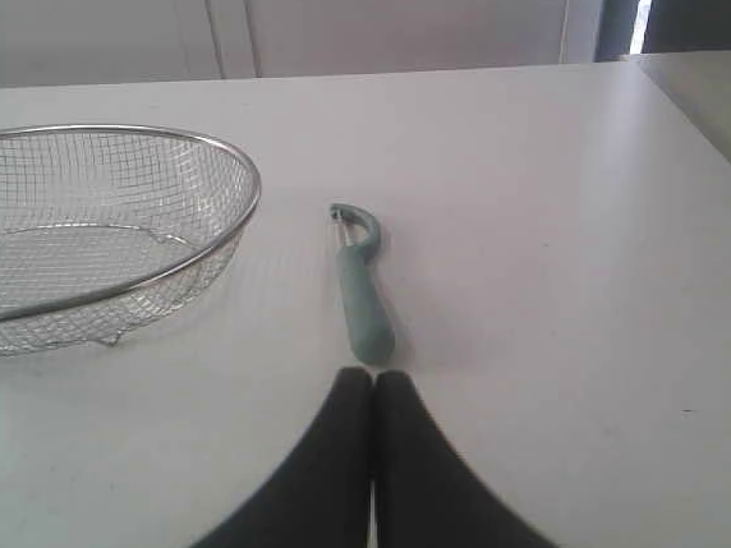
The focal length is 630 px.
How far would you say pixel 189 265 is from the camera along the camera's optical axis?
0.330 metres

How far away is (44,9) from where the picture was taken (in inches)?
35.39

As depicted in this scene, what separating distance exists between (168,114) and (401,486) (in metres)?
0.645

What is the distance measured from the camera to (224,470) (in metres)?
0.300

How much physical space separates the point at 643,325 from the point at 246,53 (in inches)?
29.95

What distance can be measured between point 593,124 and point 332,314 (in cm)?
33.6

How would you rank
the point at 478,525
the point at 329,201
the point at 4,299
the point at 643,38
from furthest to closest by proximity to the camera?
the point at 643,38
the point at 329,201
the point at 4,299
the point at 478,525

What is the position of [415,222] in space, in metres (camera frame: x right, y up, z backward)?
(0.037, 0.038, -0.460)

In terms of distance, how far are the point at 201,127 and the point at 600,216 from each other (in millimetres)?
392

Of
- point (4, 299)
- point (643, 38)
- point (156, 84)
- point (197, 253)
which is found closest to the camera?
point (197, 253)

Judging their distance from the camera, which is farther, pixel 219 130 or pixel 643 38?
pixel 643 38

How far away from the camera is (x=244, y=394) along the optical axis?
1.108 ft

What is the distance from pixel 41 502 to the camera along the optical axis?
293 millimetres

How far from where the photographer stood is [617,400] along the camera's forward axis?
0.316 metres

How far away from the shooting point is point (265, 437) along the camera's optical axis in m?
0.314

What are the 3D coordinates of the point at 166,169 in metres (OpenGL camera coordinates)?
(-0.146, 0.077, -0.466)

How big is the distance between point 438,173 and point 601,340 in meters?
0.218

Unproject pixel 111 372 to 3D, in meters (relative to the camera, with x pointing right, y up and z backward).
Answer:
(-0.141, -0.055, -0.358)

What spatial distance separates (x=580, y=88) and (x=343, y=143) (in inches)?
10.25

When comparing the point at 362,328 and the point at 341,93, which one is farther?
the point at 341,93

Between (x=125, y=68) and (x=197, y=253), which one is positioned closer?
(x=197, y=253)

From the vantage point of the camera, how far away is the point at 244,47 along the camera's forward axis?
3.064 ft

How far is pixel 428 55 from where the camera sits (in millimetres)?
932
